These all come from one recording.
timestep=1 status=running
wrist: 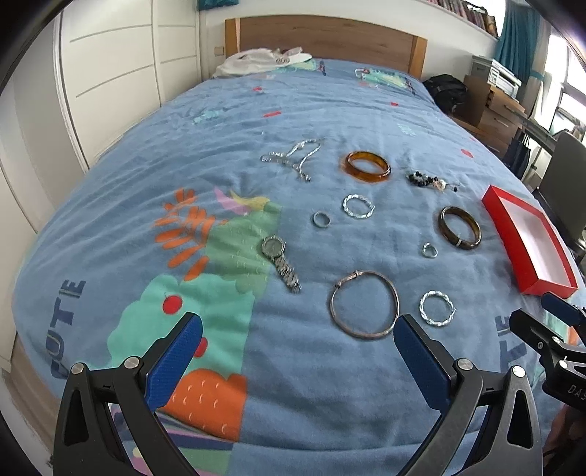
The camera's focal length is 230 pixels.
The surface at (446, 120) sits 71 cm from the camera.
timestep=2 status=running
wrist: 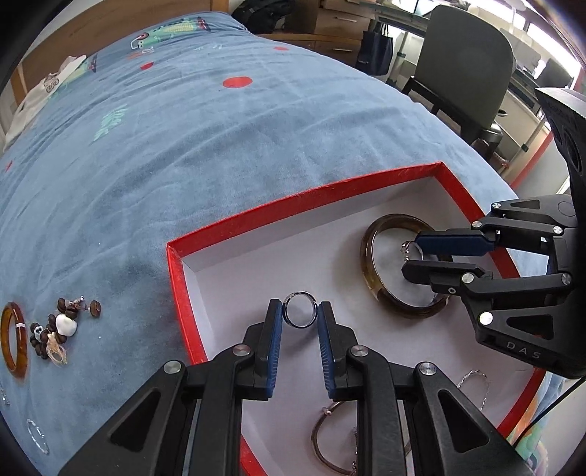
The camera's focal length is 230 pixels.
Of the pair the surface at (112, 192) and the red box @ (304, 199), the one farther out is the surface at (112, 192).
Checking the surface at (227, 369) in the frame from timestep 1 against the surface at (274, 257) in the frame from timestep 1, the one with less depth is the surface at (227, 369) in the frame from timestep 1.
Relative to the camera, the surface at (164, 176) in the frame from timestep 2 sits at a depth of 15 cm.
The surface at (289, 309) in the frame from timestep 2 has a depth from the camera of 12 cm.
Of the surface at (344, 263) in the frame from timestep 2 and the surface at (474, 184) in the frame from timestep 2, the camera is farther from the surface at (474, 184) in the frame from timestep 2.
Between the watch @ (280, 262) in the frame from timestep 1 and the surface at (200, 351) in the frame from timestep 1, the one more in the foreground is the surface at (200, 351) in the frame from timestep 1.
